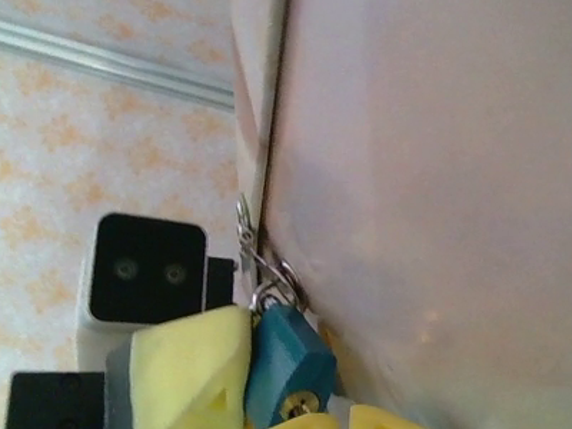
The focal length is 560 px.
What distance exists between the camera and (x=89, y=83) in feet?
2.767

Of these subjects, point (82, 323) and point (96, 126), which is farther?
point (96, 126)

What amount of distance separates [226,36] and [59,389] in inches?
23.79

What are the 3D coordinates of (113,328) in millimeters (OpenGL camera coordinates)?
(-61, -41, -207)

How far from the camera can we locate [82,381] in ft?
0.602

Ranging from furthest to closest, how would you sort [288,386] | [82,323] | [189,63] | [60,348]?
[189,63], [60,348], [82,323], [288,386]

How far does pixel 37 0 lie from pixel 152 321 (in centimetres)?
67.9

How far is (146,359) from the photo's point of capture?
138 mm

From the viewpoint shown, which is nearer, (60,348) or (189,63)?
(60,348)

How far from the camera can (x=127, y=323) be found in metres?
0.208

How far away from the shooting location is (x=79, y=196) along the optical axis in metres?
0.802

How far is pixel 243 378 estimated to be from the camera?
125mm

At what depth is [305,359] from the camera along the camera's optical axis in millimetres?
113

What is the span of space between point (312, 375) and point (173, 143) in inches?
29.36

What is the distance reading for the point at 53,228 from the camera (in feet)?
2.588

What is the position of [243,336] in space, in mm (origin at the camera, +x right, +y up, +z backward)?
(-9, -27, -127)

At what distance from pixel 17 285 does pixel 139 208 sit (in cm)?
18.2

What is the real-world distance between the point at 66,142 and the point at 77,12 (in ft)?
0.581

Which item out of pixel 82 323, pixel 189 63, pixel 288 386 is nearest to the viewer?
pixel 288 386

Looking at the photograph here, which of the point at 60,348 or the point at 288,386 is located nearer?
the point at 288,386

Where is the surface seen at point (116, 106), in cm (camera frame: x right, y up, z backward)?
(-24.1, 15.5, -83.7)

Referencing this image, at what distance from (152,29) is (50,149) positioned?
0.226 meters

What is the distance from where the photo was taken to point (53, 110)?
831mm
